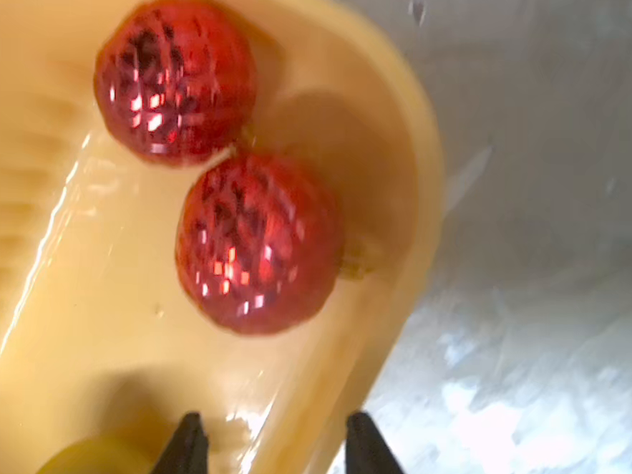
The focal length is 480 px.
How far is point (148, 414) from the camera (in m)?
0.202
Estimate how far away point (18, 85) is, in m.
0.184
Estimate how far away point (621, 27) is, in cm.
15.8
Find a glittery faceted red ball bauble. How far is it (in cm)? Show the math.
Pixel: (172, 66)
Opposite edges: (124, 143), (231, 23)
Apparent size = √((231 - 124)² + (143 - 23)²) = 161 px
Real size ≈ 5.1 cm
Depth = focal length · real size / apparent size = 480 · 5.1 / 161 = 15.2 cm
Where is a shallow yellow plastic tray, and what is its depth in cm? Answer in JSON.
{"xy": [25, 335], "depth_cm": 22.3}
